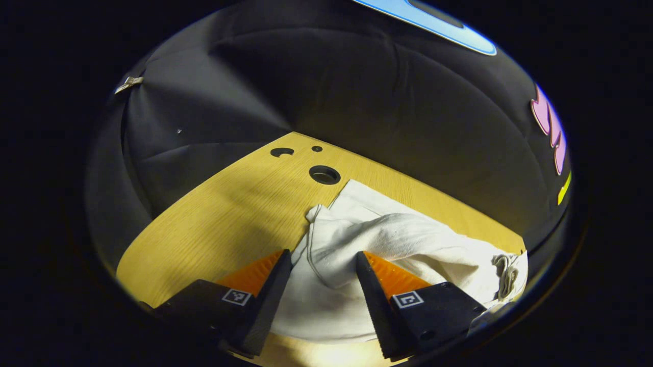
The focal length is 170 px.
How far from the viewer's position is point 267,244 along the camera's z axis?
14.6 cm

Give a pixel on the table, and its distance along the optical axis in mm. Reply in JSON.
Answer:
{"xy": [229, 214], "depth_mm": 159}

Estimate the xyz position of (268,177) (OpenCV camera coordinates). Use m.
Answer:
(-0.087, -0.015, 0.231)

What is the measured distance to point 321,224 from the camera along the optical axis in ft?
0.579

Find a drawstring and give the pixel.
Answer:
(505, 275)

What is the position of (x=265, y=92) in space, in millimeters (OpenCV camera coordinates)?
(-138, -244, 293)

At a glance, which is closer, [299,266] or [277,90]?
[299,266]

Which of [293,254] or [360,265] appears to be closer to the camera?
[360,265]

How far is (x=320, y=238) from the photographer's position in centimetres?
16.3

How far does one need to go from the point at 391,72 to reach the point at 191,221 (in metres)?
0.360

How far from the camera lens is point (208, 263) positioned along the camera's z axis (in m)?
0.104

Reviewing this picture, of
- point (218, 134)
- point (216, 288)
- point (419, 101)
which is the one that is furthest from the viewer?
point (218, 134)

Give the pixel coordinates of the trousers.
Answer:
[398, 239]

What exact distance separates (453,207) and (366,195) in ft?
0.806

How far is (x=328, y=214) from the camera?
0.636ft

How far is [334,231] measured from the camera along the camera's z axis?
175mm

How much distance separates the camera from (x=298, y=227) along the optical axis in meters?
0.175

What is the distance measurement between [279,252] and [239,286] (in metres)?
0.065

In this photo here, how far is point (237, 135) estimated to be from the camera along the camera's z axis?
1.220 ft

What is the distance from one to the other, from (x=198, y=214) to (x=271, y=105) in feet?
1.006
